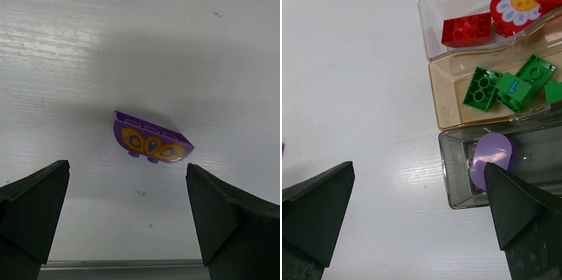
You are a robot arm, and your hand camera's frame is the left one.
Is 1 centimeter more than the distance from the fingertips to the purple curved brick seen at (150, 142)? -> No
